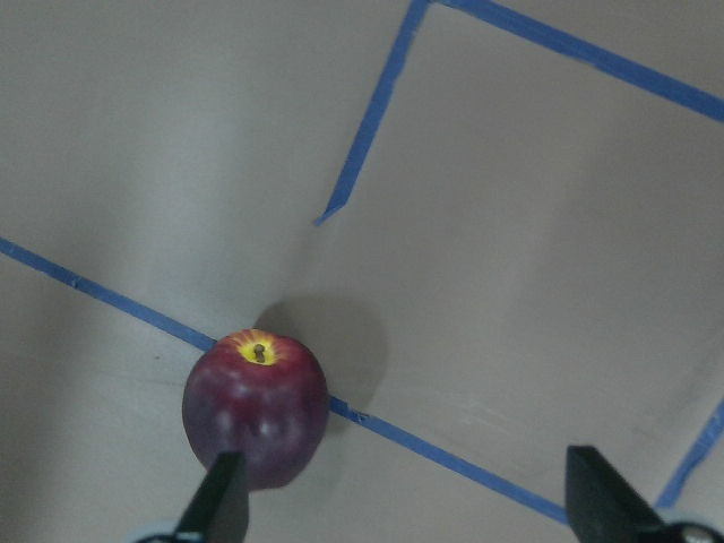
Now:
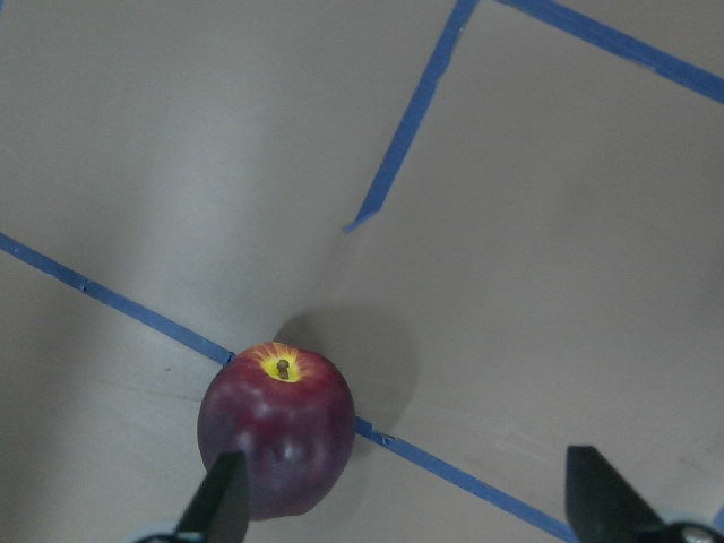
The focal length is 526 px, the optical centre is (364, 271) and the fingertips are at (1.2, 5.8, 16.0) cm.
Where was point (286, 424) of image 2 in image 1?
[262, 404]
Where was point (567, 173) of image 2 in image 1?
[519, 166]
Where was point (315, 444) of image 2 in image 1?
[289, 420]
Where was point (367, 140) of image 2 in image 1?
[331, 139]
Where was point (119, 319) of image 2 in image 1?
[109, 312]
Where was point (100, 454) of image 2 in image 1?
[96, 439]
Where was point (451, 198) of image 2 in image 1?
[412, 191]
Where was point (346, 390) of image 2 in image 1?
[319, 372]
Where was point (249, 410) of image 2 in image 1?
[227, 391]
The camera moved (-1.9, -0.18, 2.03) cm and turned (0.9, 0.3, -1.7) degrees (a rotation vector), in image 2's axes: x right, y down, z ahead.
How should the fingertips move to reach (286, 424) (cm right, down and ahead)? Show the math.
In image 1: (262, 404)
Lens distortion: small
With the camera's turn undone = (262, 404) rotated by (-0.9, -0.3, 1.7) degrees = (255, 410)
Shift in x = 255 − 286 = -31 px
Pixels from centre = 255 − 364 = -109 px
Depth = (focal length × move right − pixels from centre × move ahead) ÷ shift = (526 × (-1.9) − (-109) × 2.03) ÷ (-31) = (-999.4 − (-221.27)) ÷ (-31) = -778.13 ÷ (-31) = 25.1 cm
Right of the camera = (x − centre x) × depth ÷ focal length = (286 − 364) × 25.1 ÷ 526 = -3.7 cm
Down from the camera = (y − centre y) × depth ÷ focal length = (424 − 271) × 25.1 ÷ 526 = 7.3 cm
Offset = (right, down, depth) − fingertips = (-3.7, 7.3, 25.1) − (1.2, 5.8, 16.0) = (-4.9, 1.5, 9.1) cm
Between the fingers? no
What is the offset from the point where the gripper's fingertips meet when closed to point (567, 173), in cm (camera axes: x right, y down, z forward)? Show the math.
In image 1: (519, 166)
Lens distortion: small
With the camera's turn undone = (519, 166) rotated by (-0.9, -0.3, 1.7) degrees = (518, 179)
Shift in x = 518 − 567 = -49 px
Pixels from centre = 518 − 364 = 154 px
Depth = (focal length × move right − pixels from centre × move ahead) ÷ shift = (526 × (-1.9) − 154 × 2.03) ÷ (-49) = (-999.4 − 312.62) ÷ (-49) = -1312.02 ÷ (-49) = 26.8 cm
Right of the camera = (x − centre x) × depth ÷ focal length = (567 − 364) × 26.8 ÷ 526 = 10.3 cm
Down from the camera = (y − centre y) × depth ÷ focal length = (173 − 271) × 26.8 ÷ 526 = -5.0 cm
Offset = (right, down, depth) − fingertips = (10.3, -5.0, 26.8) − (1.2, 5.8, 16.0) = (9.1, -10.8, 10.8) cm
Between the fingers? no
